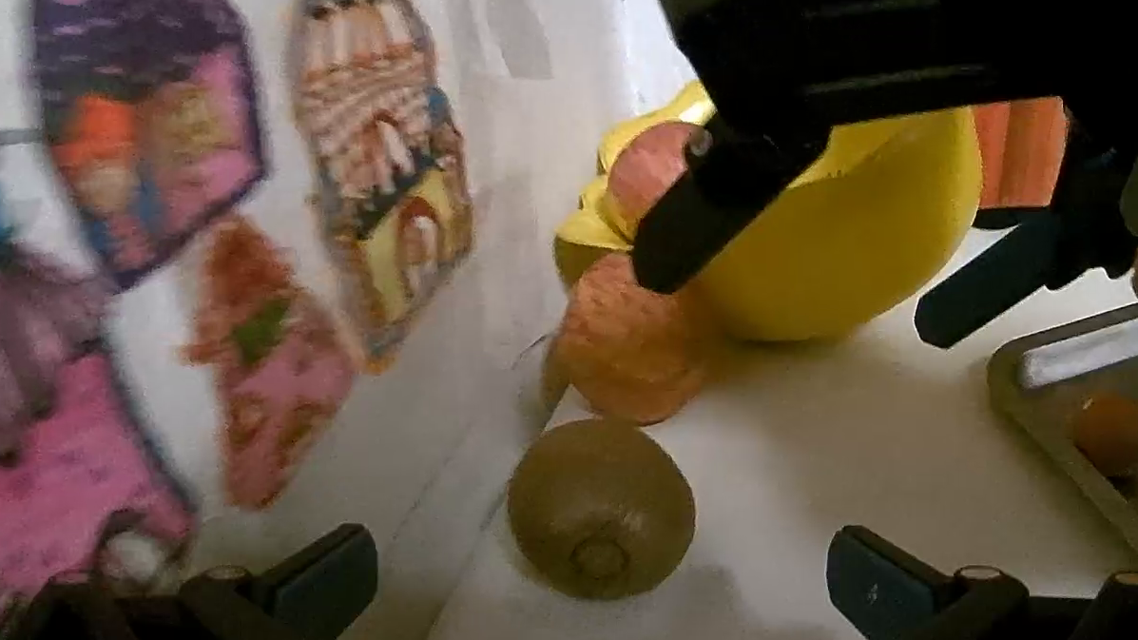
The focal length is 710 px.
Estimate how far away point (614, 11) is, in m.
0.427
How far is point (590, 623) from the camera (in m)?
0.200
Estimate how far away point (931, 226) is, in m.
0.256
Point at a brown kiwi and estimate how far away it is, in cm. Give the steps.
Pixel: (598, 505)
Edge pixels: (539, 439), (662, 580)
Span in the image = √((662 − 539)² + (580 − 439)²) = 187 px
Actual span ≈ 5.5 cm
Distance = focal length × actual span / span in the image = 710 × 5.5 / 187 = 20.9 cm
